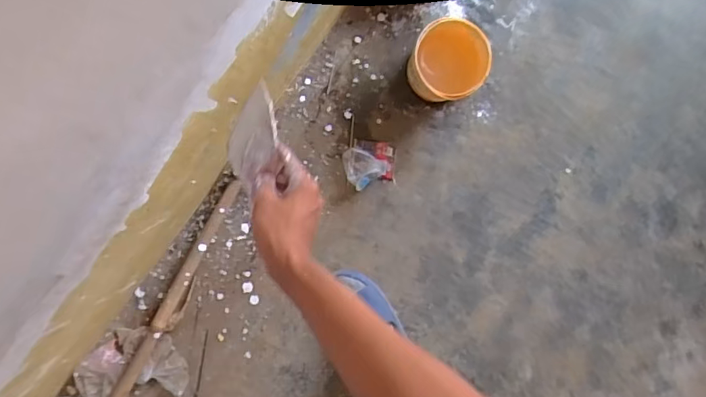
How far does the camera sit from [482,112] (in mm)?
1214

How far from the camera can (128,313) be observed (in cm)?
122.1

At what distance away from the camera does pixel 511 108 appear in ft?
3.96

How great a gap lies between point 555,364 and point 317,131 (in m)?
0.81

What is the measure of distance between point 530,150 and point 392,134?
327mm

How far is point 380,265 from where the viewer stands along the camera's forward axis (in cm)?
124.8

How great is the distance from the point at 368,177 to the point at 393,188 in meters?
0.07

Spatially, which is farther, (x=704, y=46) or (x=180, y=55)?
(x=704, y=46)

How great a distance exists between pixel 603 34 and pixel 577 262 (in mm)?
540

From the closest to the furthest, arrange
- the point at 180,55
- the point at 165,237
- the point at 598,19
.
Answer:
1. the point at 180,55
2. the point at 165,237
3. the point at 598,19

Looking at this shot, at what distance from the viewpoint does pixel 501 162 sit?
123.2cm

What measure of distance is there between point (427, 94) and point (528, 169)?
30.6cm

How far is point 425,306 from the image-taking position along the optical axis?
1253 millimetres

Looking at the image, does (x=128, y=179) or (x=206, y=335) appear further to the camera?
(x=206, y=335)

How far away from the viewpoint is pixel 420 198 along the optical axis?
1.23m

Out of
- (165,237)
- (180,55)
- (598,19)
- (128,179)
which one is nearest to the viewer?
(180,55)

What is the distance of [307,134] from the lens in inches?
47.56

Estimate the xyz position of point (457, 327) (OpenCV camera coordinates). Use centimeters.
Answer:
(25.5, 31.5, 127.0)

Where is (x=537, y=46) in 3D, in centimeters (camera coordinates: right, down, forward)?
(42.9, -35.4, 120.5)

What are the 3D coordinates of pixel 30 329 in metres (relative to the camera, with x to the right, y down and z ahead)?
(-0.410, 0.166, 0.673)

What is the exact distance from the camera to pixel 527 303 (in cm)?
125.4

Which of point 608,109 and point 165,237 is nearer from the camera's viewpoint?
point 165,237

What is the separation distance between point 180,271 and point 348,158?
0.46 m
